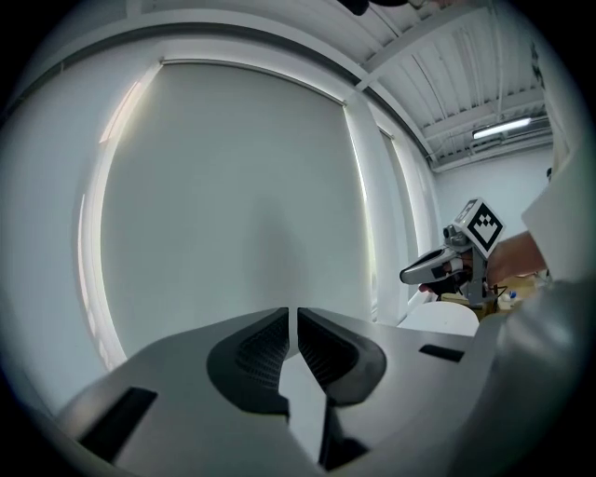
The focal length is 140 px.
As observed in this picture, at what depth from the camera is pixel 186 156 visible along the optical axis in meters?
0.46

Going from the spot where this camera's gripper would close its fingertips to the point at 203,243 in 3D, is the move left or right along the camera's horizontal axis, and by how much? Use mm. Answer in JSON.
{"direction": "left", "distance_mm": 371}

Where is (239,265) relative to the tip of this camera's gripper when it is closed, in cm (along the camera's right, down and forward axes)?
(-24.4, 5.5, 43.8)

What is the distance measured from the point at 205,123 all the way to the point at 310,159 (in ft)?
2.00

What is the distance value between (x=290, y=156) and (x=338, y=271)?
0.72 metres

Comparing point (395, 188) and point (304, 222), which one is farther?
point (395, 188)

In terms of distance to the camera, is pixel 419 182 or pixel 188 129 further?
pixel 419 182

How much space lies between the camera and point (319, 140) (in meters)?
0.85

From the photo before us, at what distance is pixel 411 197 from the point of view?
151.3cm

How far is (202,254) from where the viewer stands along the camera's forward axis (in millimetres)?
480

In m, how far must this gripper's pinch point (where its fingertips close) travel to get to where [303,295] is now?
0.62

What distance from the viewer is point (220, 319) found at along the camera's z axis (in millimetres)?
482

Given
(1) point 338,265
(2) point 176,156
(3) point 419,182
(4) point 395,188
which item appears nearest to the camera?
(2) point 176,156

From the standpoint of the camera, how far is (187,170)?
46.4 centimetres

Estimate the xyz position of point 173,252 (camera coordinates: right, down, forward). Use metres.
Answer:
(-0.463, 0.053, 0.426)

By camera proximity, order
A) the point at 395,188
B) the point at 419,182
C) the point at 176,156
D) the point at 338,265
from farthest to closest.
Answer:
the point at 419,182, the point at 395,188, the point at 338,265, the point at 176,156

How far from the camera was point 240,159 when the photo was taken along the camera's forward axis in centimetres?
58.2

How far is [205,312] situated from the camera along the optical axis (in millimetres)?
458

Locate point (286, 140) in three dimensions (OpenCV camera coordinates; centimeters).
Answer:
(-6.3, -57.3, 71.7)

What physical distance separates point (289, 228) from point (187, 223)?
1.443 ft

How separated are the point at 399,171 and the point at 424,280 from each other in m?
1.95

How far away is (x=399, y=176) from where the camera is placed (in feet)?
4.78

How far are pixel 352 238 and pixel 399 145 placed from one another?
1781mm

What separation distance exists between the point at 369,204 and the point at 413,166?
1.24m

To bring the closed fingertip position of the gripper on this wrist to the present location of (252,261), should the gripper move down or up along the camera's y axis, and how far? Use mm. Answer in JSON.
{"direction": "down", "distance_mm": 43}

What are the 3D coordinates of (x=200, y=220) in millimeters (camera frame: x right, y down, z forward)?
(-379, -72, 486)

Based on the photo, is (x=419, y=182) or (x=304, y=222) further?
(x=419, y=182)
